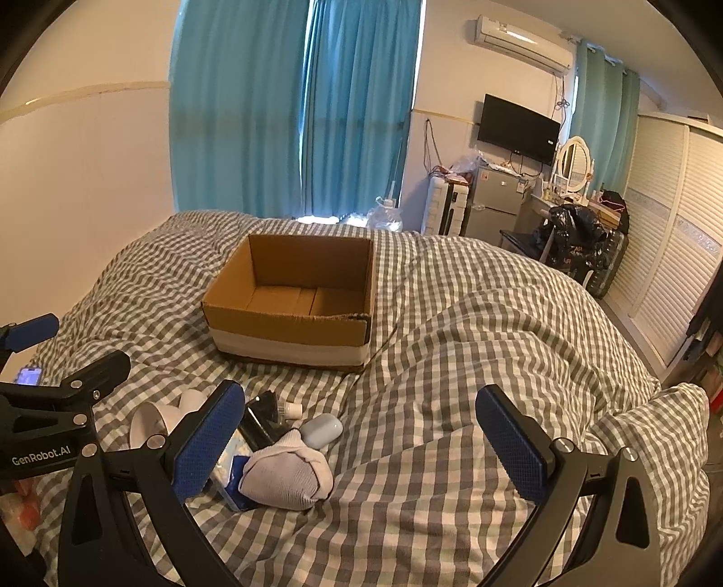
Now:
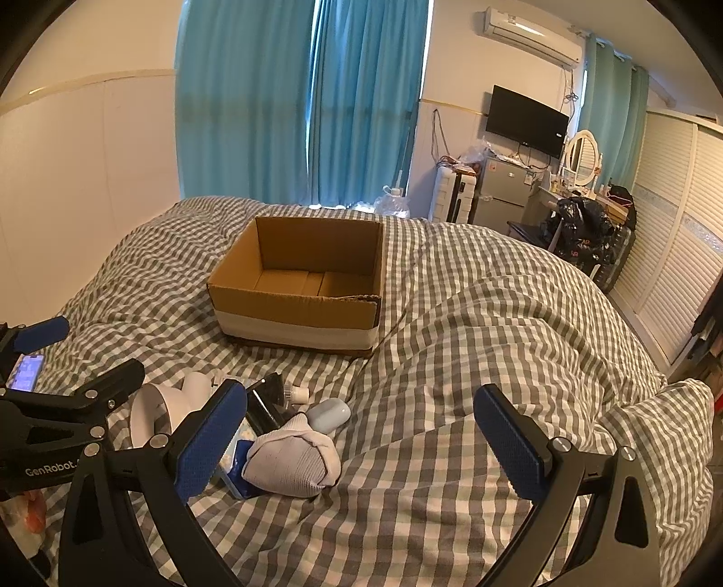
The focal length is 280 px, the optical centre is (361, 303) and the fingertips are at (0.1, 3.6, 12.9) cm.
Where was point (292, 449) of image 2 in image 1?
[286, 464]
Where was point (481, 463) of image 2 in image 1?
[468, 476]
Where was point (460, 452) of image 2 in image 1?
[447, 466]
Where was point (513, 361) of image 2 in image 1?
[500, 376]
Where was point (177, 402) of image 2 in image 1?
[174, 417]
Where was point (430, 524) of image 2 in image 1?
[418, 535]
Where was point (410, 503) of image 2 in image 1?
[398, 515]
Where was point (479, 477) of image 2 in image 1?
[465, 491]
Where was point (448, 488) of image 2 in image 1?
[435, 501]
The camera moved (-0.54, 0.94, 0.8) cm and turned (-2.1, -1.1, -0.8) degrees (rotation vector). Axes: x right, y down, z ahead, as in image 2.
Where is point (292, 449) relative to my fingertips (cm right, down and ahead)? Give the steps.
In image 1: (286, 464)
Lens distortion: too large to triangulate
Estimated depth ≈ 18.5 cm
Right of the camera ≈ -5.1 cm
Down from the camera ≈ 10.9 cm
From the fingertips = (right, down, depth) − fingertips = (-5.1, 10.9, 18.5) − (0.1, 3.6, 12.9) = (-5.2, 7.3, 5.6) cm
Is that point where the fingertips would close? no
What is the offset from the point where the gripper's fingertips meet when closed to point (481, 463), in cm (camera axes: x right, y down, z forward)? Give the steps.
In image 1: (468, 476)
Lens distortion: too large to triangulate
Estimated depth ≈ 15.8 cm
Right of the camera ≈ 8.4 cm
Down from the camera ≈ 11.1 cm
From the fingertips = (right, down, depth) − fingertips = (8.4, 11.1, 15.8) − (0.1, 3.6, 12.9) = (8.3, 7.5, 2.9) cm
Is that point where the fingertips would close? no
